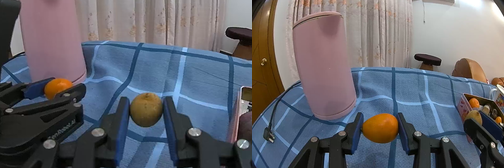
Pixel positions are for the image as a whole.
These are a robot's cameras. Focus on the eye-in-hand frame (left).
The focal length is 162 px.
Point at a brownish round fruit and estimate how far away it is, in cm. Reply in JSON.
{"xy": [146, 110], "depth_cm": 10.9}
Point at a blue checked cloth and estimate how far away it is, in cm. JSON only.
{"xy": [202, 71], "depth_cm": 30.7}
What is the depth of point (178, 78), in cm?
31.4
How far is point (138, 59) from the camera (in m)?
0.353
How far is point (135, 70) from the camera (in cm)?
34.3
